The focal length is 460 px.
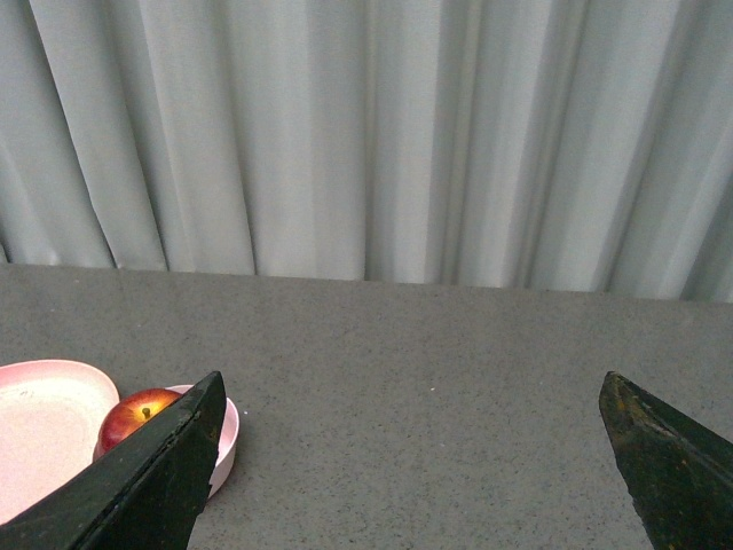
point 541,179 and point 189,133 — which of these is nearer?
point 189,133

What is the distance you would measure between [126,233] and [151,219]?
0.042 metres

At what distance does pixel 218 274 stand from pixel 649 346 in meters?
0.625

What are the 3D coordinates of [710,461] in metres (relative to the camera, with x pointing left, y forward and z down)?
(-0.055, 0.072, 0.029)

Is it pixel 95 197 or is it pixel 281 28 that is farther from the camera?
pixel 95 197

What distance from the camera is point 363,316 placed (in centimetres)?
63.1

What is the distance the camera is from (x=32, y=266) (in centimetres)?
74.7

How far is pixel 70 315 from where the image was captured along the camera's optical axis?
63.2 centimetres

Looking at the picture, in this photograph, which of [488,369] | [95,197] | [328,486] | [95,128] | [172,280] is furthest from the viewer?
[172,280]

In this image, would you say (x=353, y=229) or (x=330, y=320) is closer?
(x=330, y=320)

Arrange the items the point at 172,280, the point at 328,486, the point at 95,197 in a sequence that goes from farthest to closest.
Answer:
the point at 172,280 → the point at 95,197 → the point at 328,486

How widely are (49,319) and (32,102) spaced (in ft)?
0.946

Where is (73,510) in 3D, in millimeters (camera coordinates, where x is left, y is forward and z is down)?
(40, 62, 32)

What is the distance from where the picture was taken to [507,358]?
55.9 centimetres

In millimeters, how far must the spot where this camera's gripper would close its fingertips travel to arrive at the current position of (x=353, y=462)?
360

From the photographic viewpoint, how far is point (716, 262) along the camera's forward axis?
0.685m

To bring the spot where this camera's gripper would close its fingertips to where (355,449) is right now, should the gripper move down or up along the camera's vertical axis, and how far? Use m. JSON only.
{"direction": "down", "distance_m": 0.141}

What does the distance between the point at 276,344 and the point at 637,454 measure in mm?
520

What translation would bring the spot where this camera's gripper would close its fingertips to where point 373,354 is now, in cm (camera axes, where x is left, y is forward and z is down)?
(-0.1, 46.3, 6.9)

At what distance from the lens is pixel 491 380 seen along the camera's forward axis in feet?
1.713

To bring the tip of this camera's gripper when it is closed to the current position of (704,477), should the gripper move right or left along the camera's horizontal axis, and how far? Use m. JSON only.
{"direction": "right", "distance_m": 0.046}

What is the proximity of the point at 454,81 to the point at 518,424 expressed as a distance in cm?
42.6

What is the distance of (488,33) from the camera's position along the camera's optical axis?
0.572m

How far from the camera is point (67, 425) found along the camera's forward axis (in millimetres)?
461

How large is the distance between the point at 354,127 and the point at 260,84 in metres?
0.133

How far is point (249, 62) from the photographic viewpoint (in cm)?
58.0

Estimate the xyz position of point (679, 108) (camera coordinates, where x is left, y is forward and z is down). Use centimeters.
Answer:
(-41.6, 60.1, -23.0)
